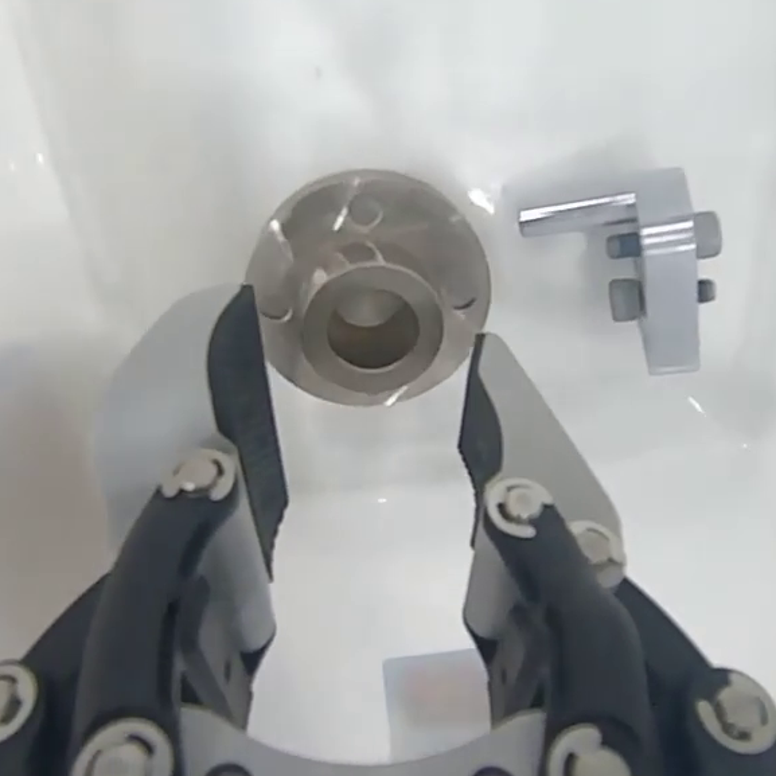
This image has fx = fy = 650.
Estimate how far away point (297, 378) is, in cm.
13.8
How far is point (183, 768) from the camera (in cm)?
6.2
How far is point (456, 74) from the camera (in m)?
0.13
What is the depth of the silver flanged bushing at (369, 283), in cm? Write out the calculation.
Physical span ≈ 4.9 cm
Edge pixels: (343, 173), (398, 399)
Apparent span = √((398 - 343)² + (399 - 173)²) = 233 px
Depth = focal length · physical span / apparent span = 650 · 4.9 / 233 = 13.7 cm
